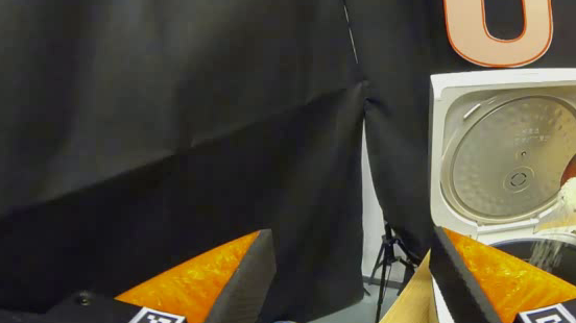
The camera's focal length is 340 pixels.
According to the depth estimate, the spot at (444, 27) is 75.6 cm from the camera.
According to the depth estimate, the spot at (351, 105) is 97.0 cm from the camera.
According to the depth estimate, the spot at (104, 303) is 8.3 cm from the camera.
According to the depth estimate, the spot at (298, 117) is 78.6 cm from the camera.
